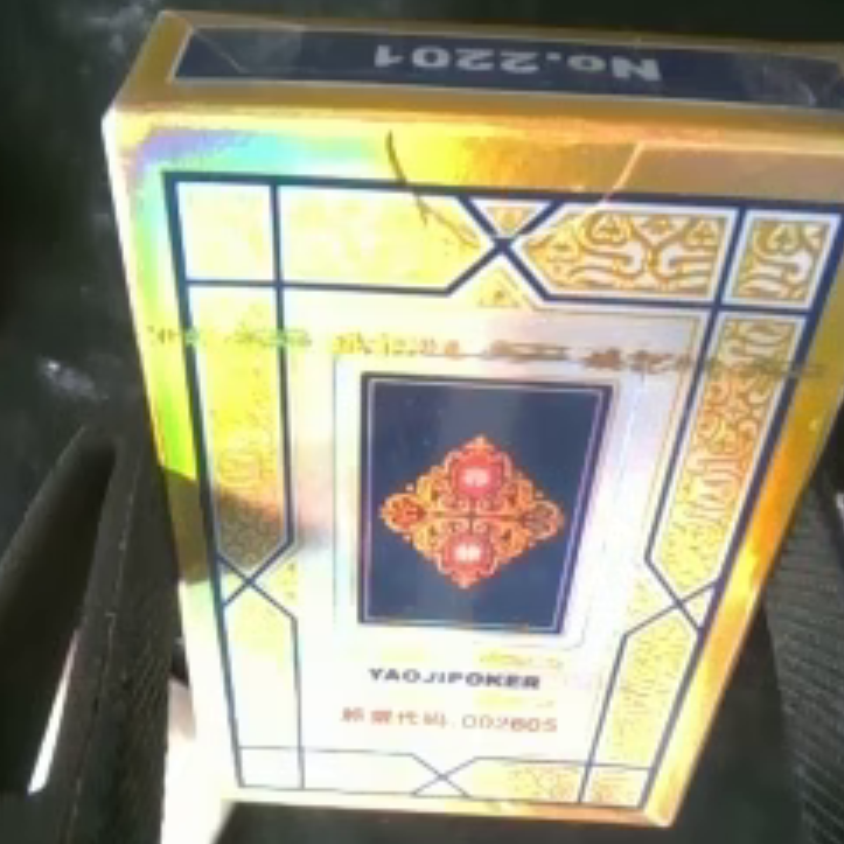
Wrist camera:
Q: I need the width of the box.
Options: 0.032 m | 0.067 m
A: 0.067 m
Q: Please report the distance between the lens and the box.
Options: 0.030 m | 0.057 m | 0.208 m | 0.109 m
A: 0.109 m
